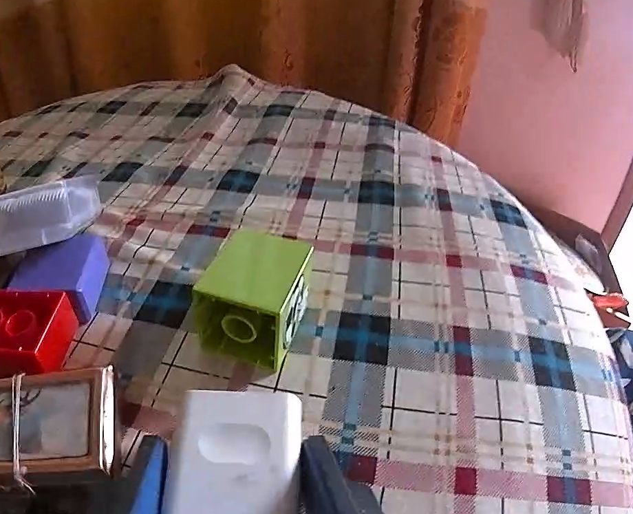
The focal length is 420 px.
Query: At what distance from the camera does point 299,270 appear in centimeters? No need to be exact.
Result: Around 14cm.
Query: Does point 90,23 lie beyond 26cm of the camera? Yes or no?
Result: yes
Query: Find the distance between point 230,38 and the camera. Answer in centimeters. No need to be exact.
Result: I'd estimate 58cm.
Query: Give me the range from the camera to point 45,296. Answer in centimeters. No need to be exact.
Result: It's about 14cm away.
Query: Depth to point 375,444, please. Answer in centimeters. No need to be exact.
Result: About 12cm from the camera.
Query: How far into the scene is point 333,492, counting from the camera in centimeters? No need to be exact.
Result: Estimated at 8cm.
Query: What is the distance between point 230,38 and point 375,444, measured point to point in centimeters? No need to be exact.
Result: That's roughly 62cm.
